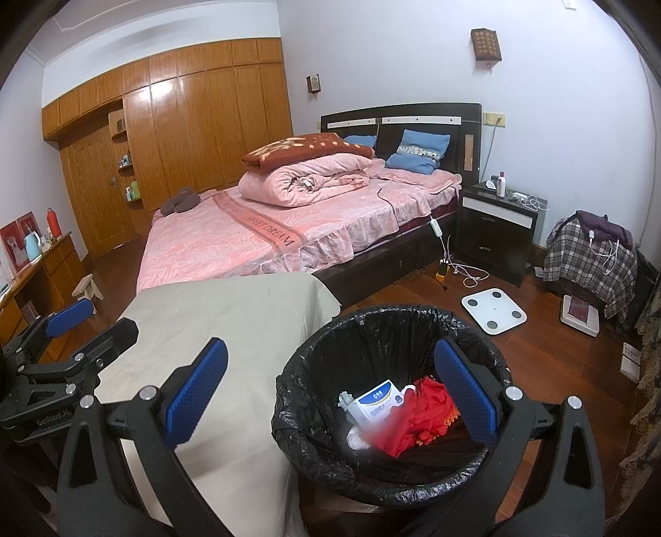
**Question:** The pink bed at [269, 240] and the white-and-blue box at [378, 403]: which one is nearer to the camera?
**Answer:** white-and-blue box

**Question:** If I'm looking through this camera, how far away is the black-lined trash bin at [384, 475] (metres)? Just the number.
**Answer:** 0.269

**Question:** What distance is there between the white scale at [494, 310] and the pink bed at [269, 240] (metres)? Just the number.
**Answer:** 1.109

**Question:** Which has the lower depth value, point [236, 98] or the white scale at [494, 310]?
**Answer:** white scale at [494, 310]

